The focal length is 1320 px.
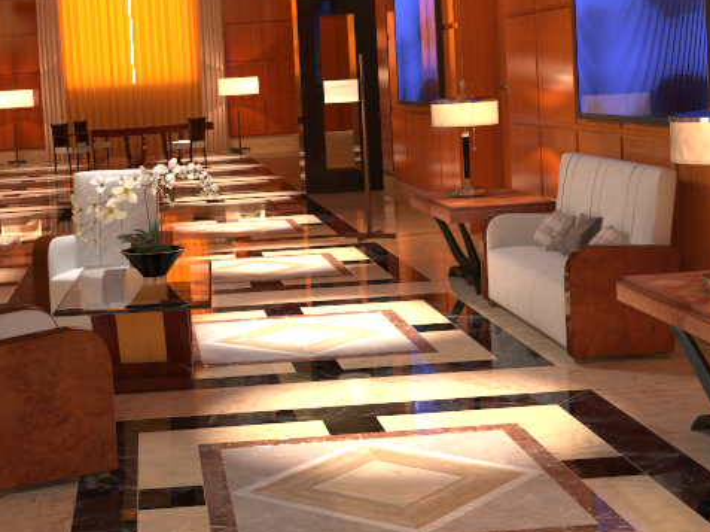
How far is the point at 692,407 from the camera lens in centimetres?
590

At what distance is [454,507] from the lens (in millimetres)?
4679

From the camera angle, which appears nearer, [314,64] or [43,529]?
[43,529]

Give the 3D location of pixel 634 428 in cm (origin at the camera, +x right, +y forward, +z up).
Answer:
(112, 560, -65)

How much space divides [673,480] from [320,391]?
195cm

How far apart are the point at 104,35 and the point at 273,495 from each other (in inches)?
922

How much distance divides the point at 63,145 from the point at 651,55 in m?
17.0

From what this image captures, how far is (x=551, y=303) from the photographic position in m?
6.98

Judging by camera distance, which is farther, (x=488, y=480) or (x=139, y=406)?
(x=139, y=406)

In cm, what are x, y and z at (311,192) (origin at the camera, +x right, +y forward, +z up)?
(-54, 1656, 91)

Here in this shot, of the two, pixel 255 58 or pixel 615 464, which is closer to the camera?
pixel 615 464

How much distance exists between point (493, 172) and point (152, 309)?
253 inches

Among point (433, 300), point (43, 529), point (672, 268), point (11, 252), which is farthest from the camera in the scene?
point (11, 252)

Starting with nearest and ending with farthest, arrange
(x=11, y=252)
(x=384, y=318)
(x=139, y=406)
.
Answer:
(x=139, y=406) < (x=384, y=318) < (x=11, y=252)

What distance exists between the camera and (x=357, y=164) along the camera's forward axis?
1684 cm

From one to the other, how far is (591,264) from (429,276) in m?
3.11

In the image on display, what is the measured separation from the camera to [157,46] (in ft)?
89.4

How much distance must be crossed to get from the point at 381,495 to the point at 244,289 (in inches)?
186

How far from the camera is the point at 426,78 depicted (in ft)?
41.9

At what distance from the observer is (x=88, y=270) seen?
7226 mm

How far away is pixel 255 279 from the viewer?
32.5 ft

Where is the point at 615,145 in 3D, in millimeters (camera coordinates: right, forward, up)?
(1537, 8041, 725)

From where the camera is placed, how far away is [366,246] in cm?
1146
